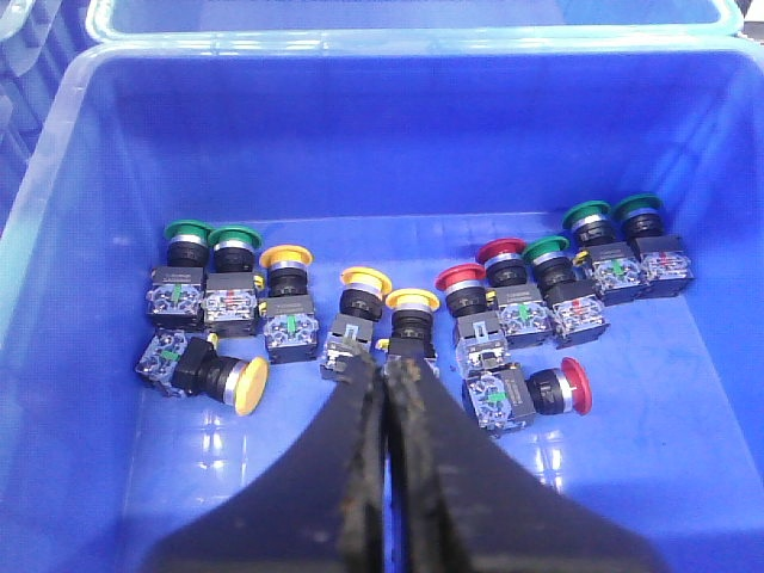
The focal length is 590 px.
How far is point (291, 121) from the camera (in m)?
0.39
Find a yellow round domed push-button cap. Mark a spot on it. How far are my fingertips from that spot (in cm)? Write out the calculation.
Where the fingertips would meet: at (381, 429), depth ≈ 11.6 cm
Yellow round domed push-button cap: at (251, 387), depth ≈ 37.0 cm
Ahead = object depth - fingertip depth = 37.0 - 11.6 = 25.4 cm
Right of the fingertips ≈ -8.2 cm
Down from the fingertips ≈ 4.6 cm
Straight-line distance = √(ahead² + right² + down²) = √(25.4² + (-8.2)² + 4.6²) = 27.1 cm
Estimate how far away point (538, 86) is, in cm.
38.4
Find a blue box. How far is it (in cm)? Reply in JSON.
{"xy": [388, 164], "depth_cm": 43.0}
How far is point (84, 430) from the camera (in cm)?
30.4
